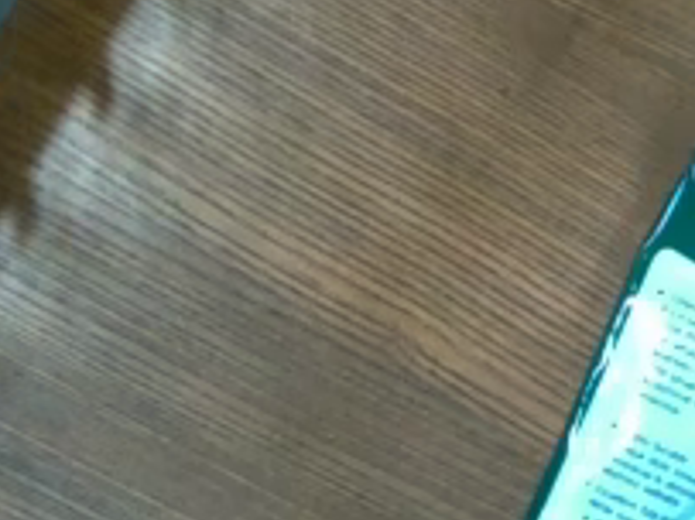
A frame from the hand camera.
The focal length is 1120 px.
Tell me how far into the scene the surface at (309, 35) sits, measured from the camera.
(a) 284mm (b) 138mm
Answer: a
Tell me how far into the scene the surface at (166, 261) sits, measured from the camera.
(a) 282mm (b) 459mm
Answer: a
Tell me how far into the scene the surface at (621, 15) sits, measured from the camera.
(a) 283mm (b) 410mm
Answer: a
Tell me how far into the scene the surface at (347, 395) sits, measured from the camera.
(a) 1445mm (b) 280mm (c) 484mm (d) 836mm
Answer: b
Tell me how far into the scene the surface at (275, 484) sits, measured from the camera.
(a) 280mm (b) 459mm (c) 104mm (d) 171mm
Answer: a
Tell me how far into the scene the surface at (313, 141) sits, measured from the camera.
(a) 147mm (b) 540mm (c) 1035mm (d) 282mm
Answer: d
